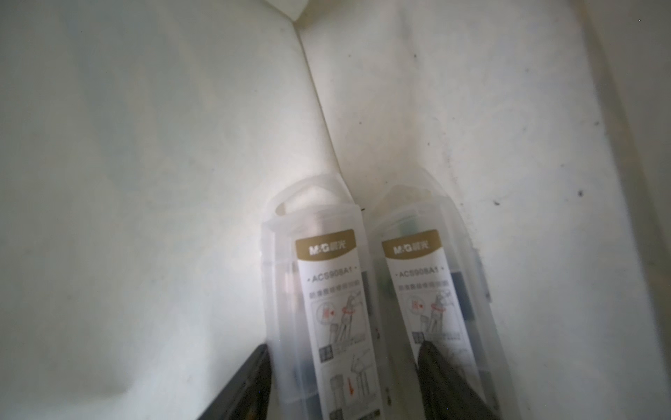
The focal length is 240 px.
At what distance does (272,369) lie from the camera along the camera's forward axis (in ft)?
0.30

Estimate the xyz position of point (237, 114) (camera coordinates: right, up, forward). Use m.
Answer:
(-0.044, 0.042, 0.103)

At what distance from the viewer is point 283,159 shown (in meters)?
0.11

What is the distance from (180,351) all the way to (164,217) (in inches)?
1.91

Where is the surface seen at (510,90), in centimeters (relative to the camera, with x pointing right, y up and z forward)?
(7.2, 4.9, 9.8)

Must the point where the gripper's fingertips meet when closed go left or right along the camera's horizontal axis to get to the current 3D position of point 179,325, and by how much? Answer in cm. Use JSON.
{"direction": "left", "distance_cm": 6.2}

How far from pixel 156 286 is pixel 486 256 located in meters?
0.13

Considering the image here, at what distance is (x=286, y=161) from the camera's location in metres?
0.11

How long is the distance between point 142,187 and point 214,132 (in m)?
0.03

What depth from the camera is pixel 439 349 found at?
0.09m

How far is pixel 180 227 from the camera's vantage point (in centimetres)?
9.2

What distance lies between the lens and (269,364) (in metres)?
0.09

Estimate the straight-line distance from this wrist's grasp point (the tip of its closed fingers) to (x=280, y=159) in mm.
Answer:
80

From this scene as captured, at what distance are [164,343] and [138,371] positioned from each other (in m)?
0.01

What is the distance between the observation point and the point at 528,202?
0.320 ft

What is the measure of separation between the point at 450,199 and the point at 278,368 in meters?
0.10

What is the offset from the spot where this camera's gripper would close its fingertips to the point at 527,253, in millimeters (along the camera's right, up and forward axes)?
(79, 37, 4)

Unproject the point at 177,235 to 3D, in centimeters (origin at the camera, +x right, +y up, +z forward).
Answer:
(-6.3, -0.7, 9.2)

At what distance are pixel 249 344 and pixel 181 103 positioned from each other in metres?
0.10

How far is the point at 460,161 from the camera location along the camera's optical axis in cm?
10.2

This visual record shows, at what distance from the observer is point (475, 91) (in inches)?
4.00

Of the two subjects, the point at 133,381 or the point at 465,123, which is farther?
the point at 465,123
